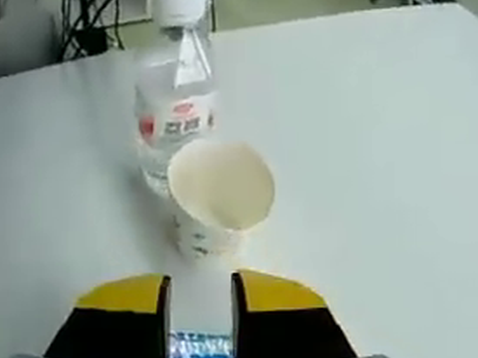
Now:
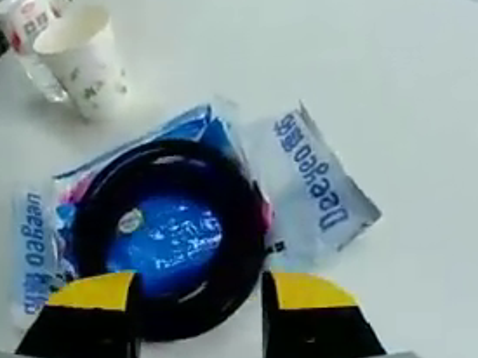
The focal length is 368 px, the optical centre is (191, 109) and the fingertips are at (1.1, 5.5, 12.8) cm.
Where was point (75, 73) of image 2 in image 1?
[199, 236]
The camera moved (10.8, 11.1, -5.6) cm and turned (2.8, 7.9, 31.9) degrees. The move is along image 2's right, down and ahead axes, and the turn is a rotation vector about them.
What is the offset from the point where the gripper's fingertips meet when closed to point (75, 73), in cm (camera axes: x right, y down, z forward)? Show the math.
Match in image 1: (199, 236)
Lens distortion: small
Corrected for the turn = (199, 236) rotated by (-2.8, -7.9, -31.9) degrees = (222, 245)
Parallax in y = 245 - 73 = 172 px
Pixels from centre = 245 - 109 = 136 px
Depth = (focal length * move down - pixels from centre * move ahead) / parallax = (368 * 11.1 - 136 * (-5.6)) / 172 = (4084.8 - (-761.6)) / 172 = 4846.4 / 172 = 28.2 cm
Right of the camera ~ -9.2 cm
Down from the camera ~ -2.9 cm
From the fingertips = (right, down, depth) - fingertips = (-9.2, -2.9, 28.2) - (1.1, 5.5, 12.8) = (-10.3, -8.4, 15.4) cm
Between the fingers? no
